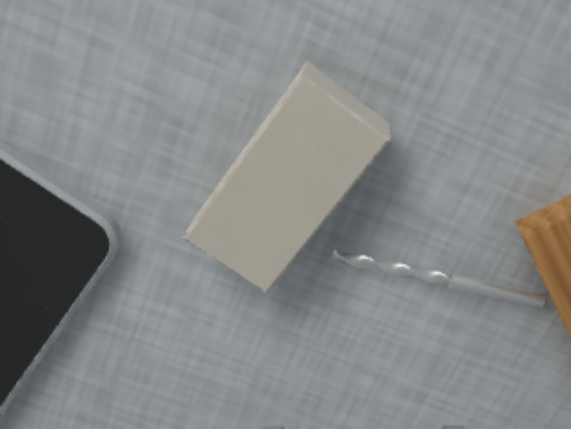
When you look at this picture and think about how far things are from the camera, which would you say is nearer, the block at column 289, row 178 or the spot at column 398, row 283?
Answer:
block at column 289, row 178
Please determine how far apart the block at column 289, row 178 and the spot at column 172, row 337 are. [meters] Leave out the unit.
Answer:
0.084
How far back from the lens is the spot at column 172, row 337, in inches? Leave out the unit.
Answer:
10.2
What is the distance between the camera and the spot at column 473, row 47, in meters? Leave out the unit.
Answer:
0.211
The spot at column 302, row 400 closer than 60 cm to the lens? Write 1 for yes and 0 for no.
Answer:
1
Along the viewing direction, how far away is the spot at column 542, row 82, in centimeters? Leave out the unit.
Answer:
21.2
